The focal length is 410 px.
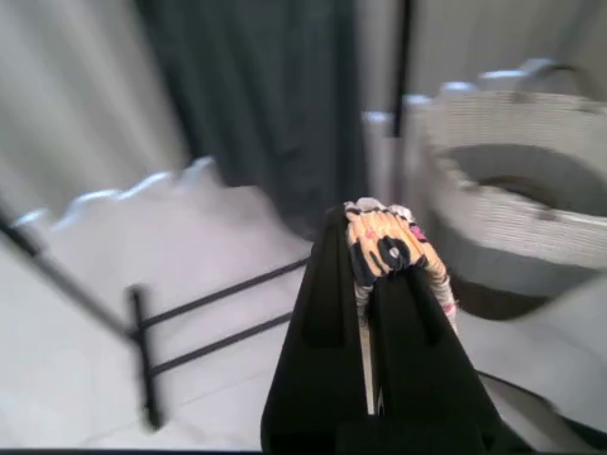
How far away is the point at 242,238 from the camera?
1.278 m

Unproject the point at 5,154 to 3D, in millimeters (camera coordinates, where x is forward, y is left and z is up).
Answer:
(1192, 847, 207)

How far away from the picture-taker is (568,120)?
33.36 inches

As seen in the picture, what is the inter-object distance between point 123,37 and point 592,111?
113.4cm

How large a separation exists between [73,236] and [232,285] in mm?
589

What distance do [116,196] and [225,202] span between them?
39.5 centimetres

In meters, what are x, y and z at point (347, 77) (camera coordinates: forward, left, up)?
(0.489, -0.052, 0.179)

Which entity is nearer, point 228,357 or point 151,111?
point 228,357

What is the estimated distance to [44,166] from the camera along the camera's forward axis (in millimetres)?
1290

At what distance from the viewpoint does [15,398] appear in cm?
104.1

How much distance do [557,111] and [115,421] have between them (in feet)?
3.980

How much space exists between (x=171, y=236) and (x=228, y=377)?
19.96 inches

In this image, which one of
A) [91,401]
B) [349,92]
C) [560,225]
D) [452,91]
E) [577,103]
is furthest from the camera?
[452,91]

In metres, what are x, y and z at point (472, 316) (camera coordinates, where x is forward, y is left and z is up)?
(1.038, -0.434, -0.229)

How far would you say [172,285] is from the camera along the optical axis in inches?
47.25

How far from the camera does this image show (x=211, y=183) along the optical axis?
4.714ft

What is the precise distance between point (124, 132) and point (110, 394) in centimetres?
77.0

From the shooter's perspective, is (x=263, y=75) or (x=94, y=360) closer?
(x=263, y=75)

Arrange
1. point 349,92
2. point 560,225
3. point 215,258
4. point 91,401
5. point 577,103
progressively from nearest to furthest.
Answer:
point 349,92 < point 560,225 < point 577,103 < point 91,401 < point 215,258

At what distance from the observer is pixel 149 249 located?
1.290 metres

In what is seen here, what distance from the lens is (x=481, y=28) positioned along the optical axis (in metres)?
1.409

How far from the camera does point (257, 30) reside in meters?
0.508

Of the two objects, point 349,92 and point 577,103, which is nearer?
point 349,92
